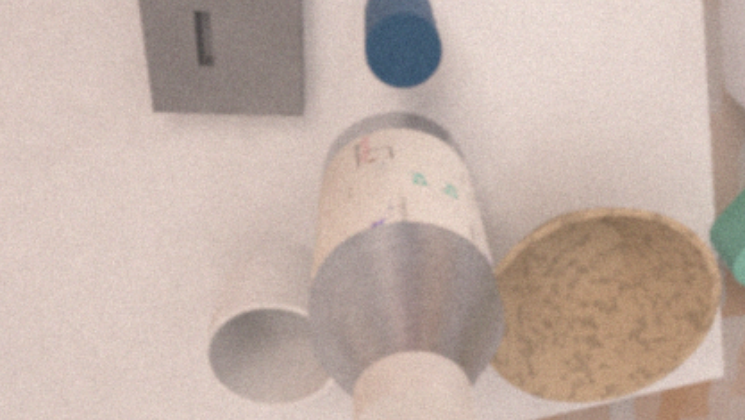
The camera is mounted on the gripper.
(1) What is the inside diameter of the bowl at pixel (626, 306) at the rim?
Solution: 8.6 cm
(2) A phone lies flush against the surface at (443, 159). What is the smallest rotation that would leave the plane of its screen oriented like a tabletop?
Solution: 90°
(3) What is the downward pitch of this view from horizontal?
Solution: 59°
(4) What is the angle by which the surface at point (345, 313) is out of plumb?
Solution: 30°
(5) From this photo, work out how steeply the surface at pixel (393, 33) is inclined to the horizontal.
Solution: 0°
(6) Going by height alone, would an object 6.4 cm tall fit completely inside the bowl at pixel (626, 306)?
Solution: no
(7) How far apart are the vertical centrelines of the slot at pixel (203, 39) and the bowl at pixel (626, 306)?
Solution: 16.9 cm
